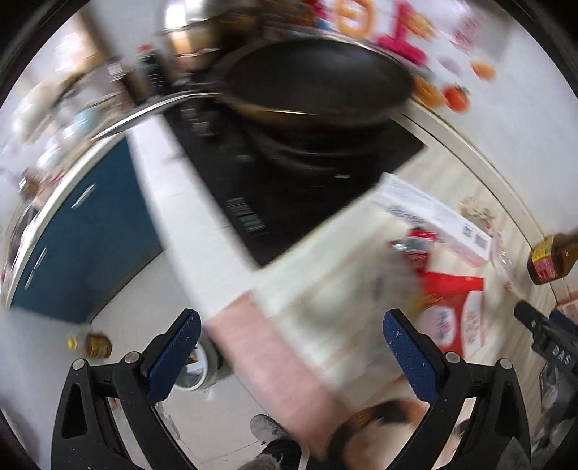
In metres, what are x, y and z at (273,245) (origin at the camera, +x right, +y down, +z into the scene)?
(-0.024, 0.001, 0.306)

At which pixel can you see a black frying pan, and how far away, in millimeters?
[314, 80], 324 millimeters

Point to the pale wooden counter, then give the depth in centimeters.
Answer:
[325, 300], 27.4 centimeters

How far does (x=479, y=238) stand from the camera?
0.254 metres

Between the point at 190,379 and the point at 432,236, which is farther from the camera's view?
the point at 190,379

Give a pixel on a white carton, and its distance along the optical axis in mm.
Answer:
[437,217], 273 mm

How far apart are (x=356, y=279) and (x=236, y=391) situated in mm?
965

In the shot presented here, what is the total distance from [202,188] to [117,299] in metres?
1.302

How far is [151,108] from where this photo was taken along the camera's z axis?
9.58 inches

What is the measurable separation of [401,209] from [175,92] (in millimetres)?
753

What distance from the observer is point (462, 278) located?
0.240 m

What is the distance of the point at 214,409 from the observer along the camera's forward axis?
33.39 inches

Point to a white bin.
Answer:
(198,365)

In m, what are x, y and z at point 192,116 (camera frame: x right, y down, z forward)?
(-0.234, -0.306, 0.427)

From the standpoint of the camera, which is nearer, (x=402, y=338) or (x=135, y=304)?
(x=402, y=338)

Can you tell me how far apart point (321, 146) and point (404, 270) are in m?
0.220

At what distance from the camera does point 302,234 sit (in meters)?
0.309

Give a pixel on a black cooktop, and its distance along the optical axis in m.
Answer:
(289, 173), 0.348 m

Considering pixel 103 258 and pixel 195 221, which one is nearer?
pixel 195 221

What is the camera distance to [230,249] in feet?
1.015

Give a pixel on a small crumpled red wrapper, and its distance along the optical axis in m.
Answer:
[415,246], 0.276 m

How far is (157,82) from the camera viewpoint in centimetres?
50.6

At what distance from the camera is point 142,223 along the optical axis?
914 mm
